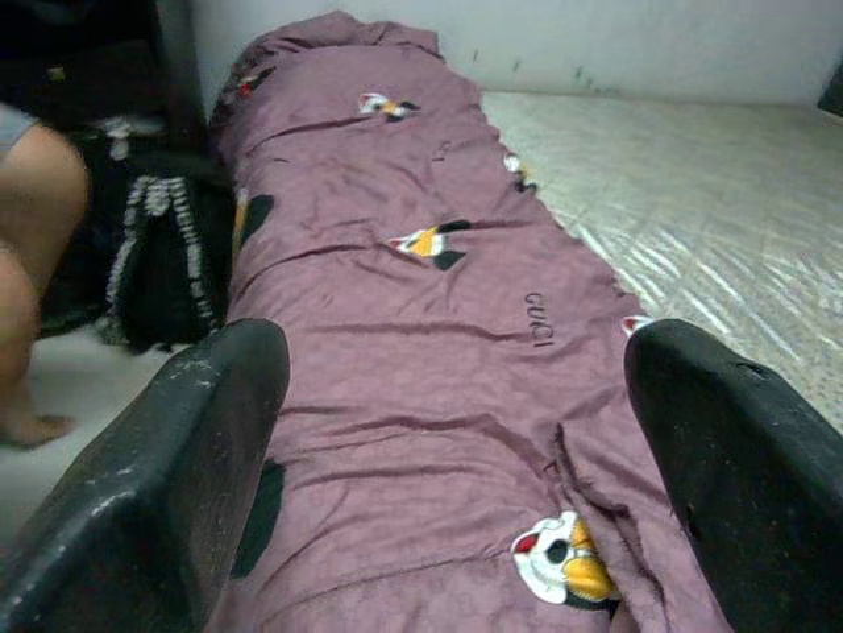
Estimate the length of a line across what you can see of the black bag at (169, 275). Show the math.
Real size ~ 37.5 cm
Endpoints: (156, 343), (195, 156)
Size in pixels = sqrt((195 - 156)**2 + (343 - 156)**2) = 191 px
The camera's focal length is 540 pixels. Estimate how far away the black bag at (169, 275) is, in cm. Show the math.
Distance from the camera = focal length * real size / size in pixels = 540 * 37.5 / 191 = 106.0 cm
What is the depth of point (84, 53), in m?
0.859
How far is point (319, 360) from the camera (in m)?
0.564
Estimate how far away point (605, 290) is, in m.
0.708
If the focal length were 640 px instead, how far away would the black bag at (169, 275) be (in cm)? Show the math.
Distance from the camera = focal length * real size / size in pixels = 640 * 37.5 / 191 = 125.7 cm
